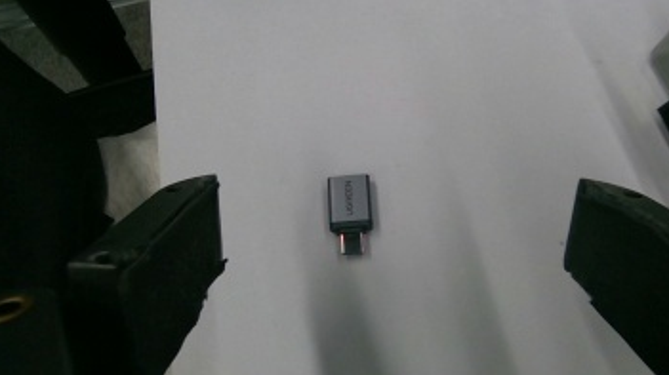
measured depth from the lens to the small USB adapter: 14cm
